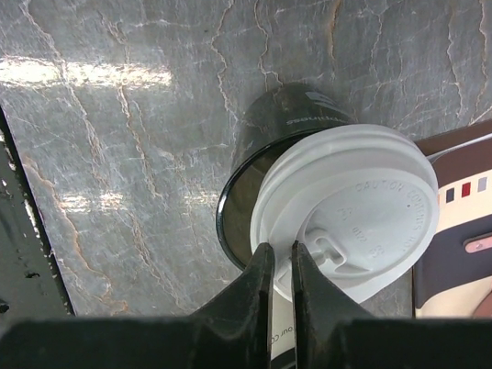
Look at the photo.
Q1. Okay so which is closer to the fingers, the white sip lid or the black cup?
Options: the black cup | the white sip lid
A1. the white sip lid

